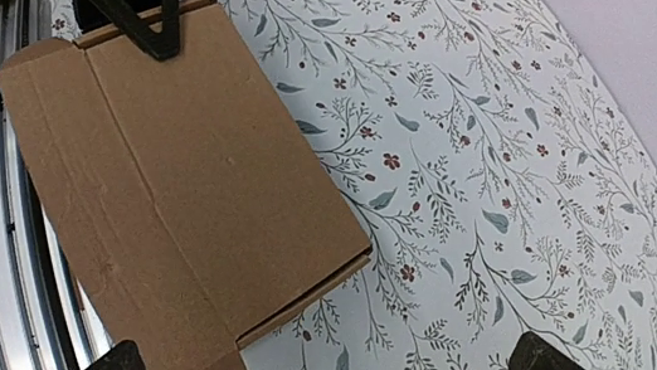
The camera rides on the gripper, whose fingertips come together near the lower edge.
### Please report the distance between the fingertips and the cardboard @ 203,224. Measure in centimetres.
Approximately 12.1 centimetres.

